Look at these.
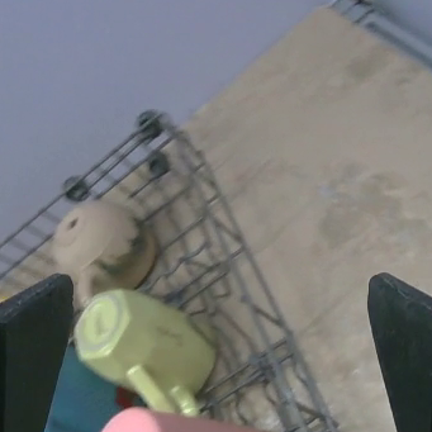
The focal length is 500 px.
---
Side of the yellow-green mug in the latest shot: left.
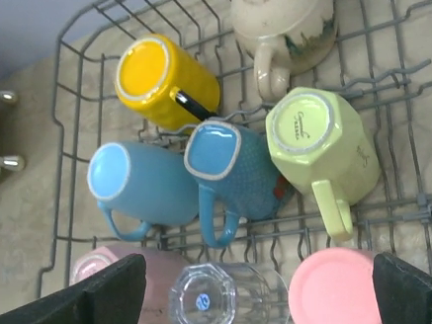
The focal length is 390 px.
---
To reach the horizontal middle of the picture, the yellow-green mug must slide left.
